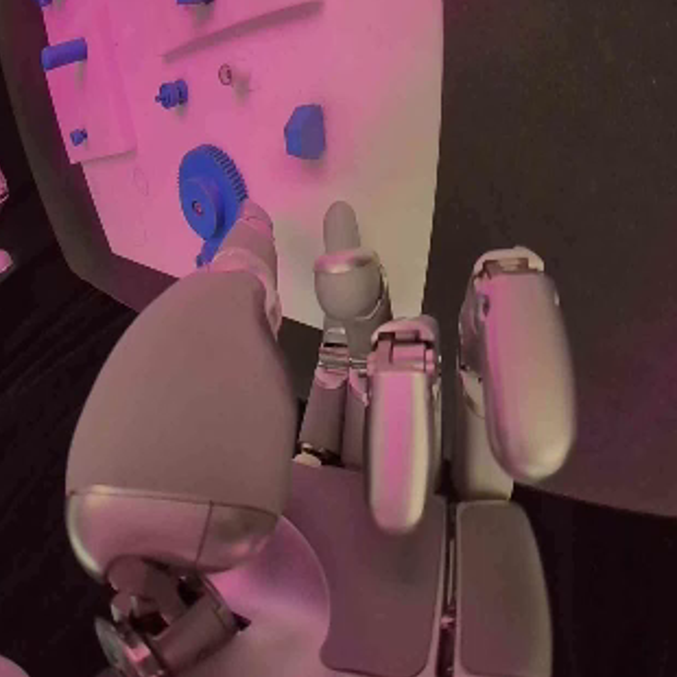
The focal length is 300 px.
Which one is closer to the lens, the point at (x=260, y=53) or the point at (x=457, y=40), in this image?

the point at (x=457, y=40)

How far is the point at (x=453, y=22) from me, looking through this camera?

8.9 centimeters

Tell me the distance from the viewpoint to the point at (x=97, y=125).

17.5 centimeters

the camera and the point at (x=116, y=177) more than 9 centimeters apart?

yes

